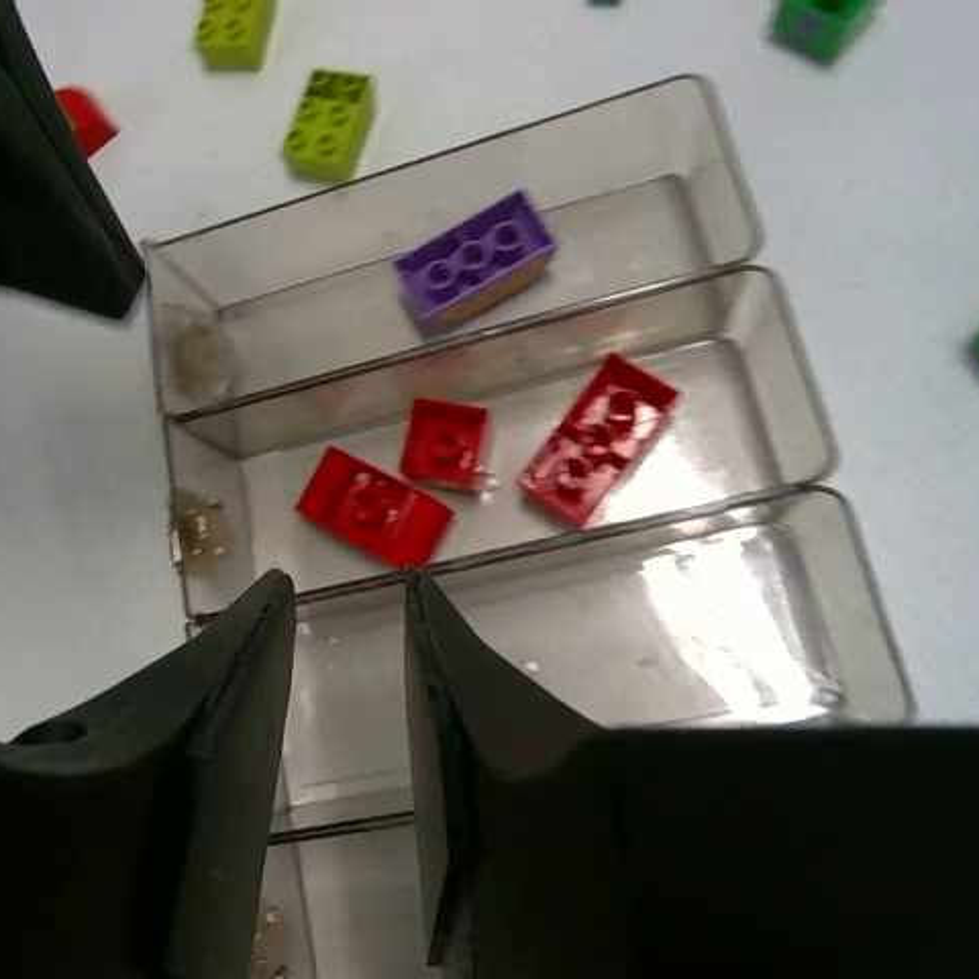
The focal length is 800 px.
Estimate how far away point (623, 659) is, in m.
0.311
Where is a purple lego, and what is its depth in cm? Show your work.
Position in the image: (496, 253)
Opposite edges: (409, 302), (543, 226)
Apparent size = sqrt((543 - 409)^2 + (302 - 226)^2) = 154 px
Physical size: about 6.5 cm
Distance from the camera = focal length * physical size / apparent size = 800 * 6.5 / 154 = 33.8 cm
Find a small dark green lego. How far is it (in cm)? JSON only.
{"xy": [818, 29], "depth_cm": 32.4}
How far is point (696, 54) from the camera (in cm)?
35.2
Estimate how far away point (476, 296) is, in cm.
33.5
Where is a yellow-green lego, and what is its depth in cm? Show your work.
Position in the image: (337, 107)
Opposite edges: (312, 180), (348, 71)
Apparent size = sqrt((348 - 312)^2 + (180 - 71)^2) = 115 px
Physical size: about 5.2 cm
Distance from the camera = focal length * physical size / apparent size = 800 * 5.2 / 115 = 36.2 cm
